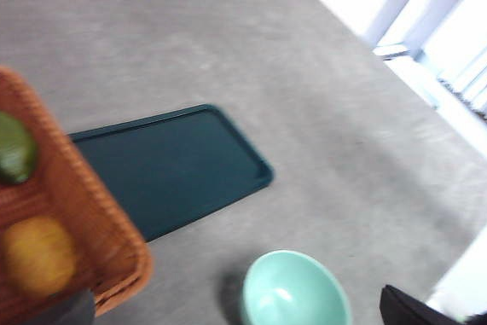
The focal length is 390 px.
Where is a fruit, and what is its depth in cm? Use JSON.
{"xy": [40, 253], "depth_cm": 32.3}
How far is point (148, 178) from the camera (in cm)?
47.6
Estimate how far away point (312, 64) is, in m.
0.825
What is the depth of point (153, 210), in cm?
45.2
